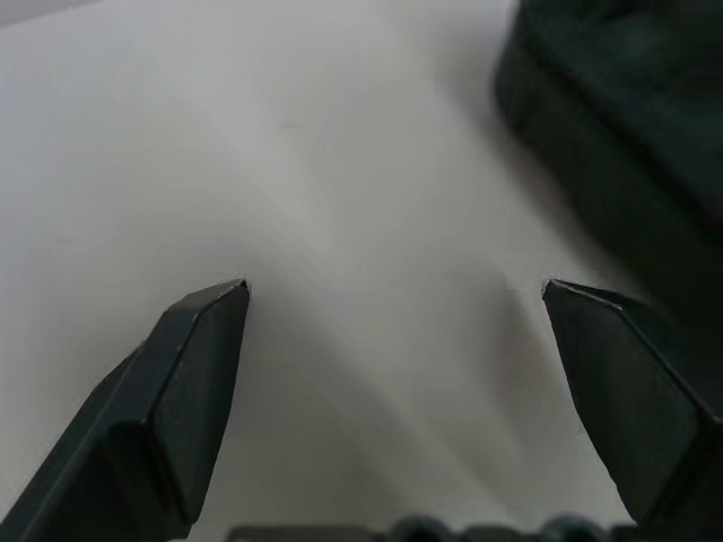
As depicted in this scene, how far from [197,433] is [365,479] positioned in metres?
0.039

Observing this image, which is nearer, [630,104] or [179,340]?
[179,340]

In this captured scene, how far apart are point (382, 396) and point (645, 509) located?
0.166 ft

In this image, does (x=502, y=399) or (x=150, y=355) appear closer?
(x=150, y=355)

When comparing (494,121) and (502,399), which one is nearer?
(502,399)

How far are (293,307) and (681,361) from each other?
0.242ft

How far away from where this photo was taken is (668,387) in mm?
61

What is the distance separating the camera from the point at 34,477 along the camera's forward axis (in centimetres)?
5.4

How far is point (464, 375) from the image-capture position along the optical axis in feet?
0.331

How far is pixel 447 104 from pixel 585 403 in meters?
0.089

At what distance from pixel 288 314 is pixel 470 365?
0.142ft

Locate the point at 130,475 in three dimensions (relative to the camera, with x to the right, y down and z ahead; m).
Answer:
(-0.031, 0.027, 0.059)

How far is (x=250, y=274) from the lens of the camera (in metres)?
0.104

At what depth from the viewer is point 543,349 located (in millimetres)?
104

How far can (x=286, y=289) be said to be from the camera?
10.4 cm

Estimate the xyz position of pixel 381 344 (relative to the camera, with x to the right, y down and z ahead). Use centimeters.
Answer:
(0.4, 1.7, 10.2)

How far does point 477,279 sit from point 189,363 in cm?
7.0

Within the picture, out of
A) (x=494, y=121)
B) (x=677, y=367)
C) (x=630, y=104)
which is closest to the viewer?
(x=677, y=367)

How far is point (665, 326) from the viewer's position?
6.9 cm

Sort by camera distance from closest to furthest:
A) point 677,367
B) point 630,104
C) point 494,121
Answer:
1. point 677,367
2. point 630,104
3. point 494,121

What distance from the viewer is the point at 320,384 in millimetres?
98

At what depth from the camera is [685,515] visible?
6.1cm

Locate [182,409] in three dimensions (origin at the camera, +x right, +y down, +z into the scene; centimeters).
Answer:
(-2.6, 2.0, 6.5)
